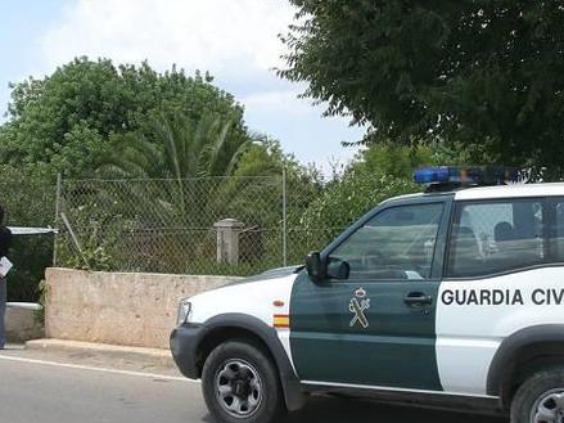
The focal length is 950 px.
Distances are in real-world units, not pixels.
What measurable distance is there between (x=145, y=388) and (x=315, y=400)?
71.6 inches

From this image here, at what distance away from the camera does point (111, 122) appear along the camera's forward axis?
3113 cm

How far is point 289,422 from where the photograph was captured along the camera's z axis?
757 centimetres

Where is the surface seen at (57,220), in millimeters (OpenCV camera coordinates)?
(-3091, 124, 12930)

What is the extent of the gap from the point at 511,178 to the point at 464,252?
130cm

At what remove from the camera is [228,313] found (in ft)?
23.6

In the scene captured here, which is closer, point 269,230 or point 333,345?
point 333,345

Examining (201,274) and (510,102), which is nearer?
(510,102)

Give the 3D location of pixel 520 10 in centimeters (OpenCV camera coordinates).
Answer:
(233, -195, 931)

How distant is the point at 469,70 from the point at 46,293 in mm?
6492

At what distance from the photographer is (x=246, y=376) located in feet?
23.6

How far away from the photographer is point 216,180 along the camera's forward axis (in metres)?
11.2

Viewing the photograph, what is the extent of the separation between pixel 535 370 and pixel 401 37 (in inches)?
170

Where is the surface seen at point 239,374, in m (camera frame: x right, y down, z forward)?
(-0.33, 1.25, 7.22)

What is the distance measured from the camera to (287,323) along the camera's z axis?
22.8 ft

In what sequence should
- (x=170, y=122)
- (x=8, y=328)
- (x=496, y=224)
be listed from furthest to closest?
(x=170, y=122) > (x=8, y=328) > (x=496, y=224)

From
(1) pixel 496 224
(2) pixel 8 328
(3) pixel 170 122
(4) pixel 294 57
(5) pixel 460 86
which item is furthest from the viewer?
(3) pixel 170 122

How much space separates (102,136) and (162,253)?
63.3 feet

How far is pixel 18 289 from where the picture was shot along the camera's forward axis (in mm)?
14337

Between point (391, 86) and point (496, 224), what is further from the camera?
point (391, 86)

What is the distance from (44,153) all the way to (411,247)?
25584 millimetres

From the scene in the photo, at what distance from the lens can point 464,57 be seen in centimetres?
974

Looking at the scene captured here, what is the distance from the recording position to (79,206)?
1305cm
